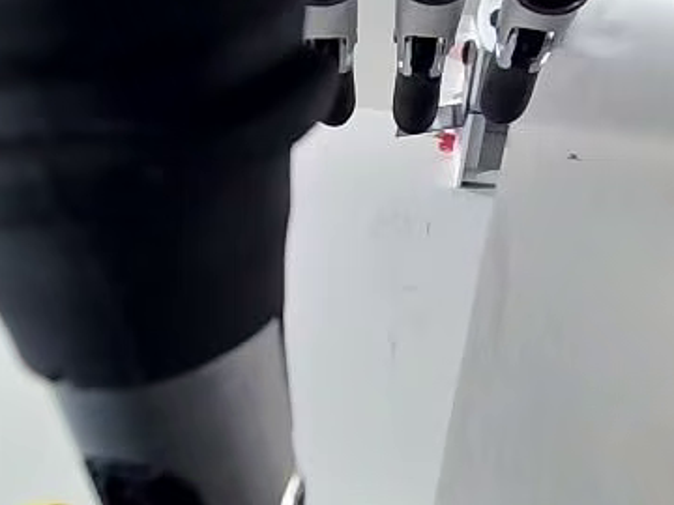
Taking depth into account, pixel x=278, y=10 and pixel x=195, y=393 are 0.043m apart.
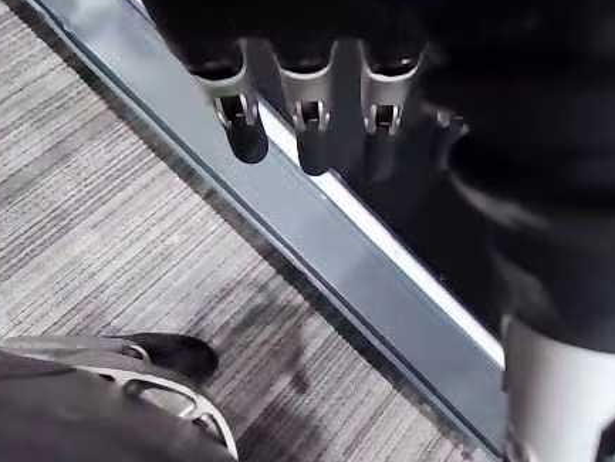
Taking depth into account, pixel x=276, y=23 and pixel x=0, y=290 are 0.590m apart.
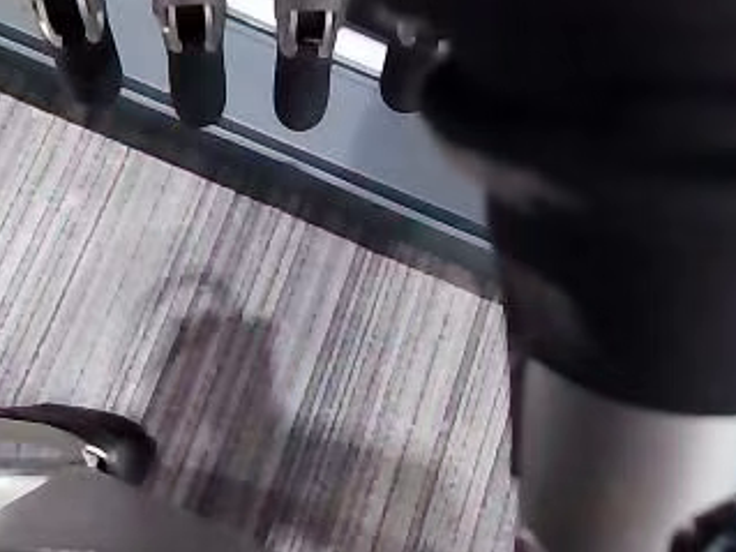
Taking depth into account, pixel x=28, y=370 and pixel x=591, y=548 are 0.521m apart.
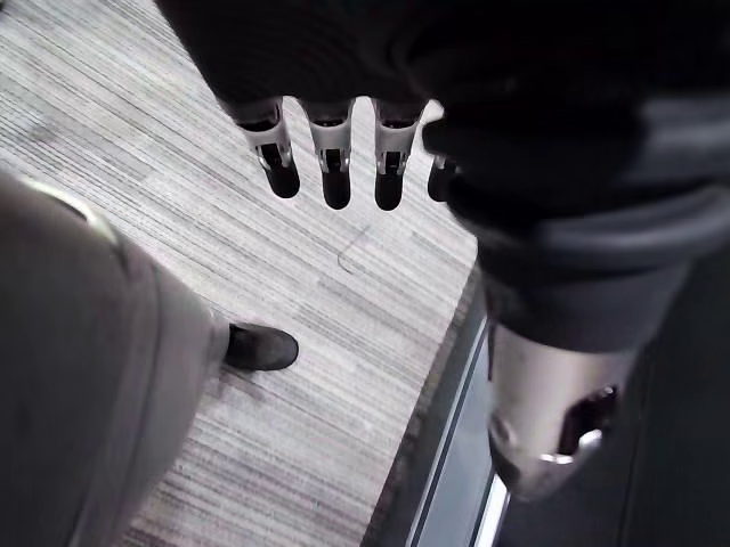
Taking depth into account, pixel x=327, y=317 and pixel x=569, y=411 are 0.523m apart.
